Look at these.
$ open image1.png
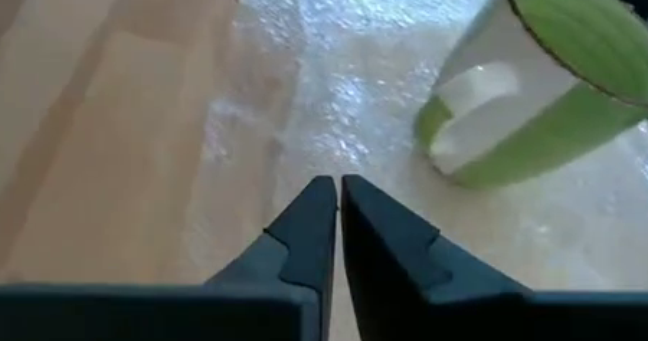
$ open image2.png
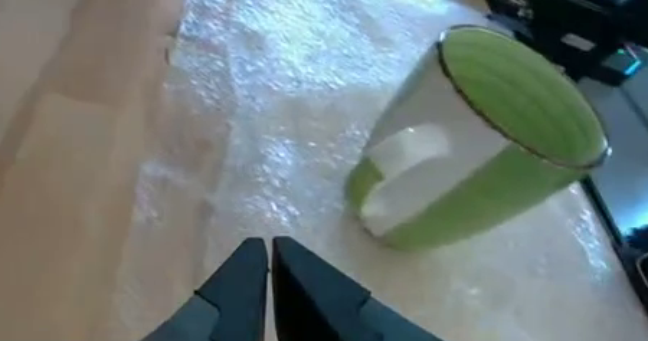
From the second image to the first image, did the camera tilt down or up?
down
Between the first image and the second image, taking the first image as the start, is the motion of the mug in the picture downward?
yes
